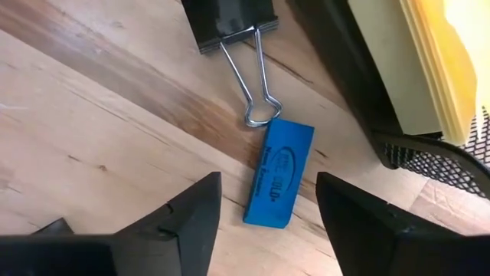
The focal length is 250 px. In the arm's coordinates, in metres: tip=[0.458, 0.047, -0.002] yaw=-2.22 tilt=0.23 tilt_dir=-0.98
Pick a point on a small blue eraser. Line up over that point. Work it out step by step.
Small blue eraser: pixel (277, 172)
Where the gripper would land: (274, 181)
Gap right in the image ≈ 0.001 m
Gap up in the image ≈ 0.004 m
Image right, in the arm's axes = (cos(yaw), sin(yaw)) = (cos(-2.22), sin(-2.22)) = (-0.605, -0.797)
Image up, in the arm's axes = (-sin(yaw), cos(yaw)) = (0.797, -0.605)
Move = gap right × image right + gap up × image up = 0.001 × (-0.605, -0.797) + 0.004 × (0.797, -0.605) = (0.003, -0.003) m
Goal = tip + move = (0.458, 0.047) + (0.003, -0.003) = (0.461, 0.044) m
Distance to move = √(0.003² + (-0.003)²) = 0.004 m
Lined up before moving (within 0.02 m)? 0.004 < 0.02, so yes
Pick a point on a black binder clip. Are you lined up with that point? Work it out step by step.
Black binder clip: pixel (230, 19)
Where the gripper would land: (274, 181)
Gap right in the image ≈ -0.018 m
Gap up in the image ≈ 0.064 m
Image right, in the arm's axes = (cos(yaw), sin(yaw)) = (cos(-2.22), sin(-2.22)) = (-0.605, -0.797)
Image up, in the arm's axes = (-sin(yaw), cos(yaw)) = (0.797, -0.605)
Move = gap right × image right + gap up × image up = -0.018 × (-0.605, -0.797) + 0.064 × (0.797, -0.605) = (0.062, -0.024) m
Goal = tip + move = (0.458, 0.047) + (0.062, -0.024) = (0.520, 0.023) m
Distance to move = √(0.062² + (-0.024)²) = 0.066 m
Lined up (within 0.02 m)? 0.066 ≥ 0.02, so no
